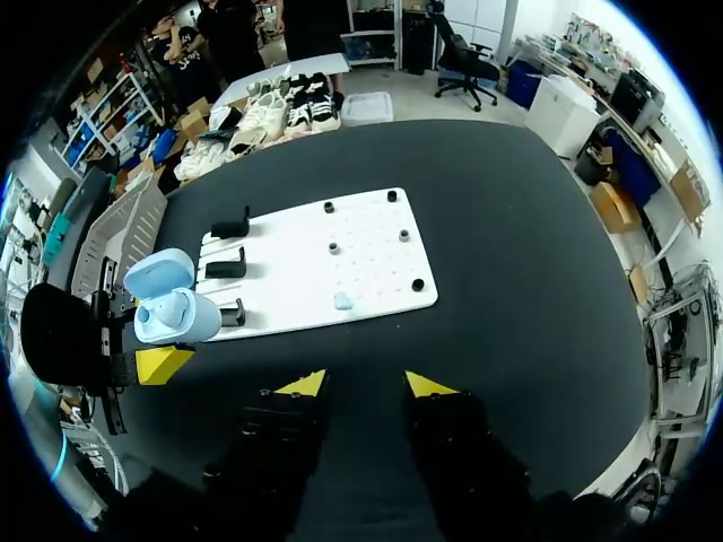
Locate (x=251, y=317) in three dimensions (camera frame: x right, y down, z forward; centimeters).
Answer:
(-13.1, 3.9, 24.7)

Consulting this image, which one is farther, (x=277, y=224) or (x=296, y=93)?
(x=296, y=93)

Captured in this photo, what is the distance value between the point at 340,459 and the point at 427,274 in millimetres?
218

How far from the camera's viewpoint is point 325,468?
0.19 meters

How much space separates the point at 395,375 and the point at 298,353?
0.10 meters

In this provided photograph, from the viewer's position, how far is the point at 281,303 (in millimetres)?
251

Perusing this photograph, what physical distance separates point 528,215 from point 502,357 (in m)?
0.21

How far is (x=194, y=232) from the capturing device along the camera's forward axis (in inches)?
12.25

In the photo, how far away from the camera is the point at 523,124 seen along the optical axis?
1537 mm

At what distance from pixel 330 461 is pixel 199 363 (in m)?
0.20

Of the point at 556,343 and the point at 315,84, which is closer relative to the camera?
the point at 556,343

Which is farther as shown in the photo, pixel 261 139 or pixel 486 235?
pixel 261 139

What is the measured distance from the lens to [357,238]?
0.891 ft

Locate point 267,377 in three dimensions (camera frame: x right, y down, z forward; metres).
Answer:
(-0.108, 0.102, 0.229)

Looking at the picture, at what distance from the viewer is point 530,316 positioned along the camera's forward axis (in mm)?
232

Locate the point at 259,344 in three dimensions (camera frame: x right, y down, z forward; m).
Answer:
(-0.120, 0.069, 0.243)

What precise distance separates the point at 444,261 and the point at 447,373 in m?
0.12

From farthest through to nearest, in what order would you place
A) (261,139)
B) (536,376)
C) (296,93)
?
(296,93) → (261,139) → (536,376)

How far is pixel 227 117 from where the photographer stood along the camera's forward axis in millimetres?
638

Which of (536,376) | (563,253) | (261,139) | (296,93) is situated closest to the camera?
(536,376)

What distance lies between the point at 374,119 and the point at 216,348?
4.572ft

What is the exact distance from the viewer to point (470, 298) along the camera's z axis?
245mm

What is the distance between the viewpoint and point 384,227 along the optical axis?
0.28 meters
